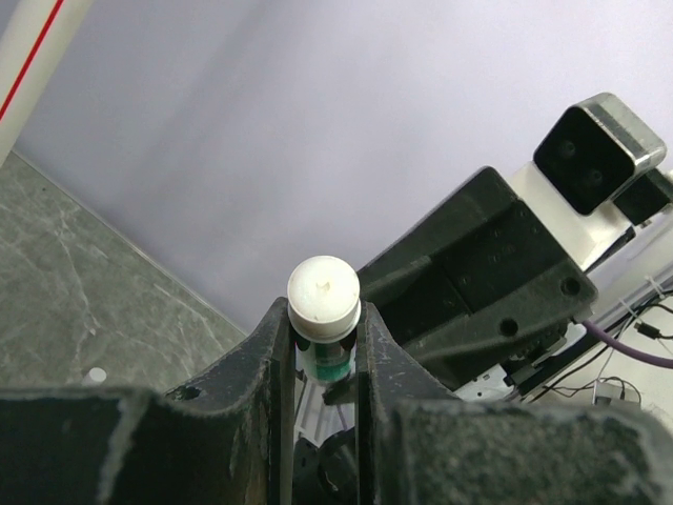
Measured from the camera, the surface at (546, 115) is 0.698 meters away.
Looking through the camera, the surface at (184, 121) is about 0.747 meters away.
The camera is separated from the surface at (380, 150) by 0.732 meters.
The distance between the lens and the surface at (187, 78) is 0.722 meters.
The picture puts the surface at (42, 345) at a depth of 0.537 meters.
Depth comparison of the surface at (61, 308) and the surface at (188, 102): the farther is the surface at (188, 102).
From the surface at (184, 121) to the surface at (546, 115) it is 0.578 meters.
